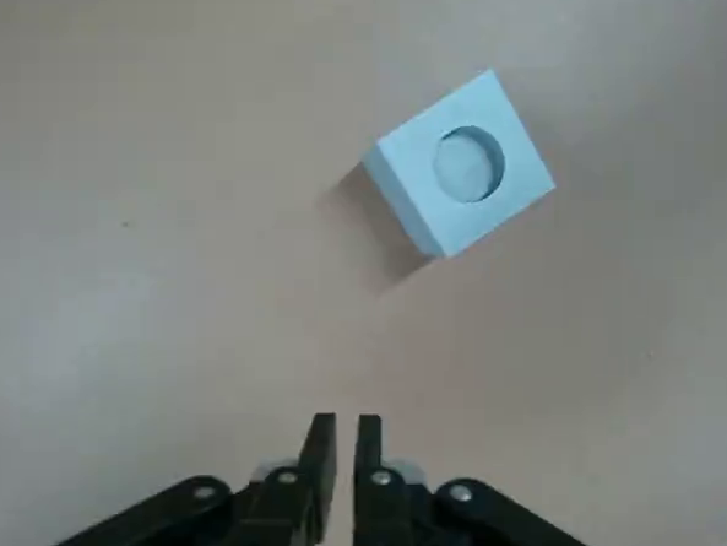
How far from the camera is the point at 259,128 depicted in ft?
1.231

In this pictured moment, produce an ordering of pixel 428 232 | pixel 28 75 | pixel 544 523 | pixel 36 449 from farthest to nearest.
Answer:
pixel 36 449, pixel 28 75, pixel 428 232, pixel 544 523

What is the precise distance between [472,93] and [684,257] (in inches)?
10.53

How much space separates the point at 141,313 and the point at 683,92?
1.609ft

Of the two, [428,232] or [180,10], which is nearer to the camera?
[428,232]

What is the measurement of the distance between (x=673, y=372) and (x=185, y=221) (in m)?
0.452

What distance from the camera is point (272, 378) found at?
0.397 m

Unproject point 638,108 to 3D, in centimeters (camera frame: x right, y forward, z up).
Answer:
(23.5, 40.1, 14.1)

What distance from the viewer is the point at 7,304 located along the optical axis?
372mm

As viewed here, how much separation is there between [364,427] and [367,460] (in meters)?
0.021

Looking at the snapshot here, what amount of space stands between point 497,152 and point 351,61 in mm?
143

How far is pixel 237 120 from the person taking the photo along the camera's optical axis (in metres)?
0.373

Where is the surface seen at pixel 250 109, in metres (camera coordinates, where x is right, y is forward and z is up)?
(-0.087, 0.373, 0.126)

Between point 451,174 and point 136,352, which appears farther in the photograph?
point 136,352

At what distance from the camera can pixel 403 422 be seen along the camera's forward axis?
411 millimetres

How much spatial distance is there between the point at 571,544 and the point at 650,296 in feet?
1.326

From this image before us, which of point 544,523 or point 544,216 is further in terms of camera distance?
point 544,216

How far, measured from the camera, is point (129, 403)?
1.273ft

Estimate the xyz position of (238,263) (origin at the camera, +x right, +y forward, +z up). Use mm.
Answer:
(-100, 384, 8)

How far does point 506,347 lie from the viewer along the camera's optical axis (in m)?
0.413

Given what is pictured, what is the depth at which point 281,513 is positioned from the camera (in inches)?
3.74

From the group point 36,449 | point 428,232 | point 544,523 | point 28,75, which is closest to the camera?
point 544,523

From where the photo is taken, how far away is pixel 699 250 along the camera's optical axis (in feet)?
1.379
